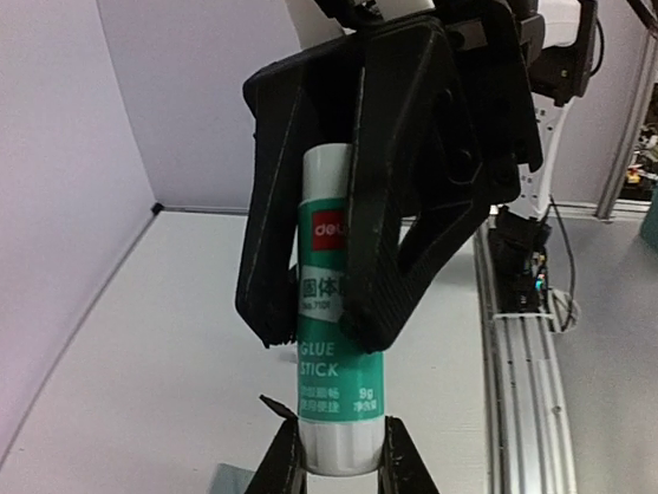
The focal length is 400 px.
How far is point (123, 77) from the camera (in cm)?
71.6
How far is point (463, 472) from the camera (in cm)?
43.0
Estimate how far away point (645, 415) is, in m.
0.430
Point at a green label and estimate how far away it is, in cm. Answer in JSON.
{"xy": [340, 378], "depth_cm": 7.6}
